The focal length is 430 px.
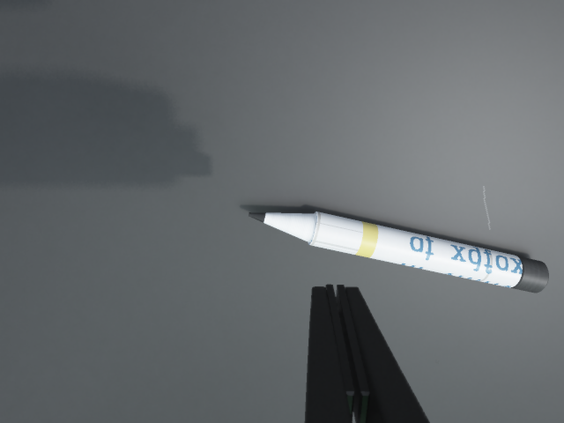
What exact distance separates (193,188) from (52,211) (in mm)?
67

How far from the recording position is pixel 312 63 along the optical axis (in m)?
0.18

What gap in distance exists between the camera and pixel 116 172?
0.19 m

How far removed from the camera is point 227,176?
19.5 cm

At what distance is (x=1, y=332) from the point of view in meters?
0.22

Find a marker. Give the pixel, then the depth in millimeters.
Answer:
(411, 249), 192 millimeters

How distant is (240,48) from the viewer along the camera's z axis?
17.7 cm

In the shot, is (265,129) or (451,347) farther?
(451,347)

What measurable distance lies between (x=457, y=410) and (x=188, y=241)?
0.18 m

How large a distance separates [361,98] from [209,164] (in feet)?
0.24

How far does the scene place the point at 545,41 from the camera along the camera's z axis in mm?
177

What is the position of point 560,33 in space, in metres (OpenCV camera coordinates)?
(0.114, -0.073, 0.176)

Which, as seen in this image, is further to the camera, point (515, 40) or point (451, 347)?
point (451, 347)

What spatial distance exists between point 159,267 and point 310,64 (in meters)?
0.12

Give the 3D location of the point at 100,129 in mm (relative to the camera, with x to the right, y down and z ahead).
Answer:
(-79, -36, 187)

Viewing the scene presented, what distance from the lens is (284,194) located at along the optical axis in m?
0.20

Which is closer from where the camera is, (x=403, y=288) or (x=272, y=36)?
(x=272, y=36)

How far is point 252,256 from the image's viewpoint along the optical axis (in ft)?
0.69
